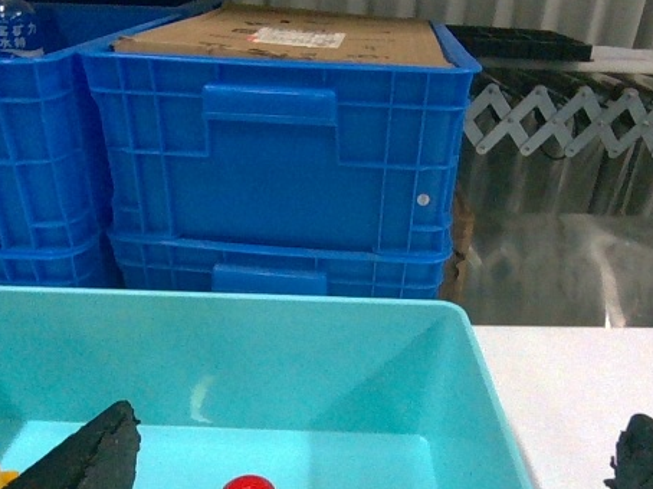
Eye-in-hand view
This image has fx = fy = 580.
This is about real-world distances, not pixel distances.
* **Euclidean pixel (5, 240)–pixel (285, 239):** 9.4 inches
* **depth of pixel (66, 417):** 14.8 inches
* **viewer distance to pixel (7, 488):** 2.9 inches
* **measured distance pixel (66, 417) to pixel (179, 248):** 7.6 inches
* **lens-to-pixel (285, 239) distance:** 20.6 inches
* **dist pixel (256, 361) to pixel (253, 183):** 7.5 inches
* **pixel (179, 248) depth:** 20.7 inches
